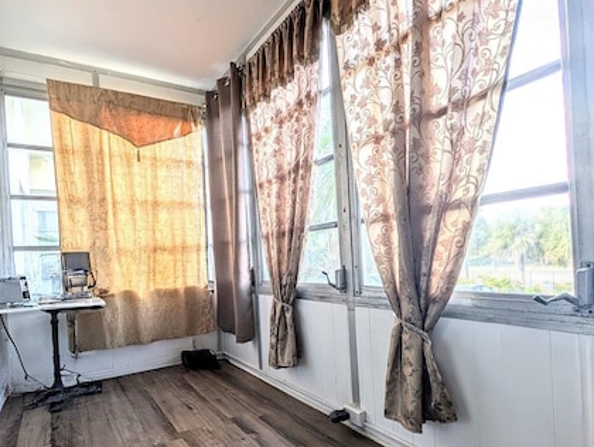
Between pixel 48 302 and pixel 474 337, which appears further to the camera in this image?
pixel 48 302

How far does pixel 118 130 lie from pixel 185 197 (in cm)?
85

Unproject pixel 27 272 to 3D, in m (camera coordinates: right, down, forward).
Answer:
(-2.32, 0.42, 2.62)

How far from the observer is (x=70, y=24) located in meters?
2.50

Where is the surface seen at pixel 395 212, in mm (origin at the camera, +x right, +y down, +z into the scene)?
(424, -34, 1665)

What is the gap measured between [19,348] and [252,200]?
2331mm

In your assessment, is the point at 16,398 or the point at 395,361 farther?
the point at 16,398

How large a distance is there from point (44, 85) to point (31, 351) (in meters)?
2.30

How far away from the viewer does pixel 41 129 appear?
285 centimetres

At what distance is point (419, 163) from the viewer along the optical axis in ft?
5.36

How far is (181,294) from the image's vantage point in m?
3.23

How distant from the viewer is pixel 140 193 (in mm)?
3107

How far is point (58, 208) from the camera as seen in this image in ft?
8.72

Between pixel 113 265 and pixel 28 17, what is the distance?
1943 mm

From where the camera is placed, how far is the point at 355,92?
1949mm

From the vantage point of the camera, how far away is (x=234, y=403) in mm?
2339

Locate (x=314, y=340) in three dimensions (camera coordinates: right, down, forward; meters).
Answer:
(0.10, 0.80, 2.31)

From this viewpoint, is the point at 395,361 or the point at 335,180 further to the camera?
the point at 335,180

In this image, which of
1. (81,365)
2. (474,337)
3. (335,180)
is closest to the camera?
(474,337)

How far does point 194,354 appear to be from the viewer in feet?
10.4

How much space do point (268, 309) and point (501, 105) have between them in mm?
2051

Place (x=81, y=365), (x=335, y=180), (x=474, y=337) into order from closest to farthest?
(x=474, y=337) < (x=335, y=180) < (x=81, y=365)

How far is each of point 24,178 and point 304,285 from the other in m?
2.54
